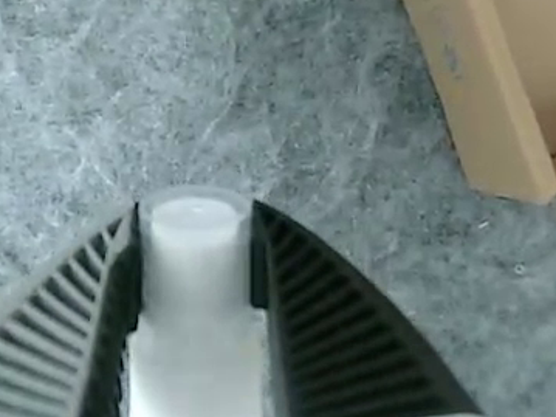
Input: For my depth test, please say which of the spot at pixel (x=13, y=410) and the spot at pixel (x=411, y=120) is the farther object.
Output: spot at pixel (x=411, y=120)
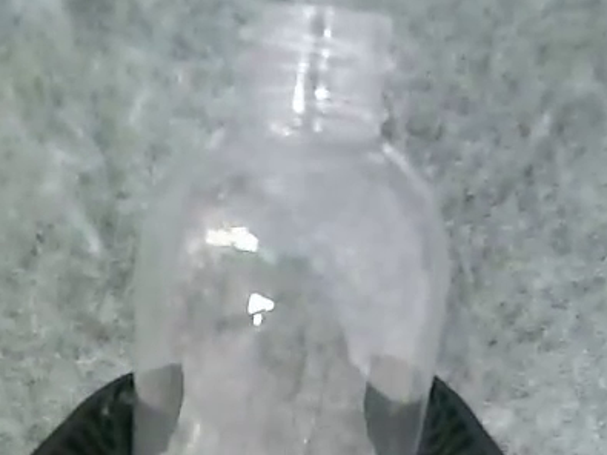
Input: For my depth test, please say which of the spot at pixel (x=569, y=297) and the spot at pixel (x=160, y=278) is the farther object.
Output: spot at pixel (x=569, y=297)
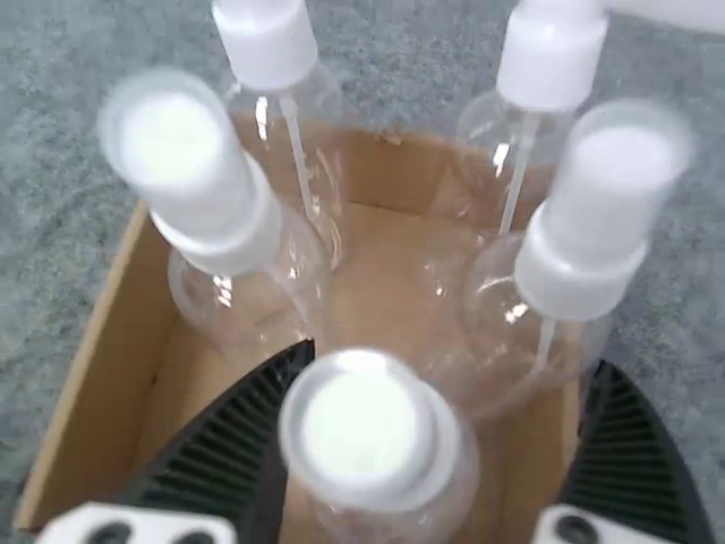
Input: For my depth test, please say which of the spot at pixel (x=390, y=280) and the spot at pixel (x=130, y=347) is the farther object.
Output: spot at pixel (x=390, y=280)
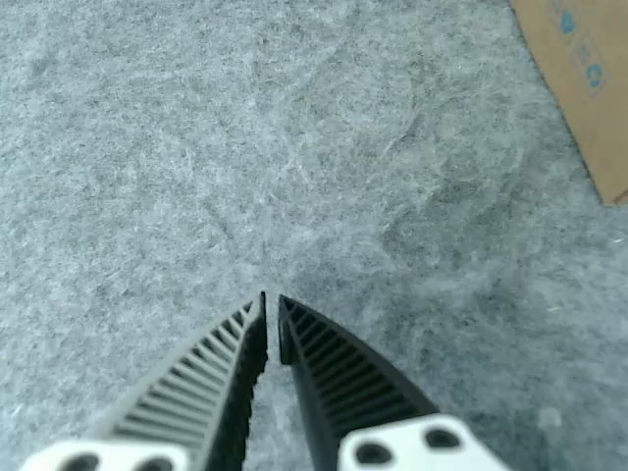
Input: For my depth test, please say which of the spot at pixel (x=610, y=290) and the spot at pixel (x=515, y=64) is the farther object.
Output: spot at pixel (x=515, y=64)
